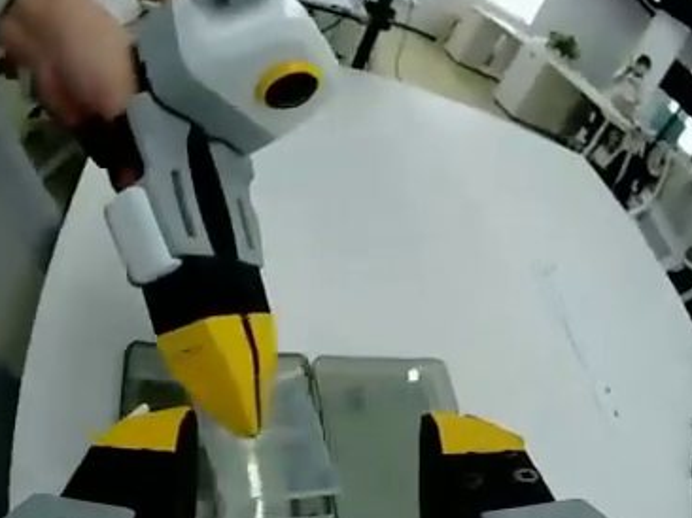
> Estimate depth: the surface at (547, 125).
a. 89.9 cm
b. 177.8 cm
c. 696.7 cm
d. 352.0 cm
d
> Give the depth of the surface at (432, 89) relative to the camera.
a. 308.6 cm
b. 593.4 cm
a
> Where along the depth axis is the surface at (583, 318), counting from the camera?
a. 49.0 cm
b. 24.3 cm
a
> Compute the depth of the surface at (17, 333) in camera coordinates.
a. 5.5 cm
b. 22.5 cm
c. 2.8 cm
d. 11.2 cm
b
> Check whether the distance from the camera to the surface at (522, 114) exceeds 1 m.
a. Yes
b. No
a
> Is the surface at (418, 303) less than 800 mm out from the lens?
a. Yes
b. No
a
